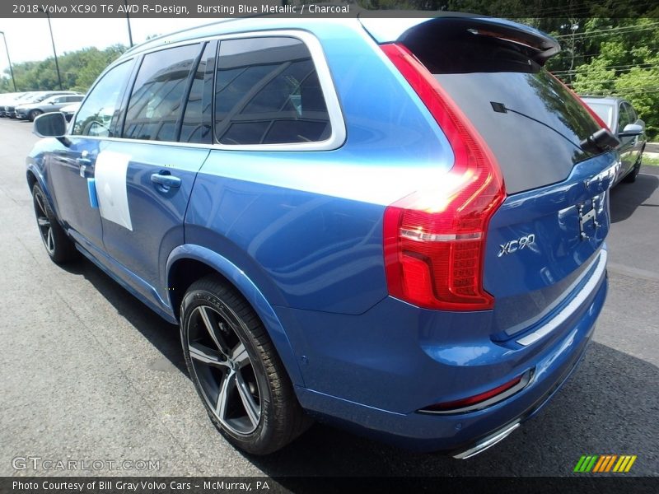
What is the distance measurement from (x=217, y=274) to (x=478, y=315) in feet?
3.83

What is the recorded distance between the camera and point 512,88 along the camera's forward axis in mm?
1853

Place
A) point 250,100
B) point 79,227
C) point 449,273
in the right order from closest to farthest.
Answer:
1. point 449,273
2. point 250,100
3. point 79,227

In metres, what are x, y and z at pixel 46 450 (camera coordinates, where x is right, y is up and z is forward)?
(-1.35, -0.97, 2.20)

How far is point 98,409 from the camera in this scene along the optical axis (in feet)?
8.13

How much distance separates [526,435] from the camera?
229cm

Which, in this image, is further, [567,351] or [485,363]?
[567,351]

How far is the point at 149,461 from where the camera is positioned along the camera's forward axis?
2.14 meters

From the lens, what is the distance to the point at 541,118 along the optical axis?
1.86 m

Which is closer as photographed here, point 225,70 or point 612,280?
point 225,70

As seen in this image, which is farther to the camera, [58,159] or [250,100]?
[58,159]

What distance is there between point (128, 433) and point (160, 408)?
22 cm

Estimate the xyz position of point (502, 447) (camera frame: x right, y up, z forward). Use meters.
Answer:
(0.83, -0.96, 2.21)

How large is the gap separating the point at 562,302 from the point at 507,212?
63 centimetres

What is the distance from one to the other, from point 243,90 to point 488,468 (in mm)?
2023

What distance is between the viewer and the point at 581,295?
1941mm

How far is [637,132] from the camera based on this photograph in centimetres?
482

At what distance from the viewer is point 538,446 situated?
221 centimetres

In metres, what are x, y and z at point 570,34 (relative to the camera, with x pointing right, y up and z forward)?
(13.88, 12.26, 26.61)

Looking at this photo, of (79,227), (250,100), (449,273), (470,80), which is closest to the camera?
(449,273)

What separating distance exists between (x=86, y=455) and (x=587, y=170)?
8.35 feet

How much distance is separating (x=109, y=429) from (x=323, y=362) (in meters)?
1.39

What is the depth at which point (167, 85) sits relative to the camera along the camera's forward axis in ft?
8.41
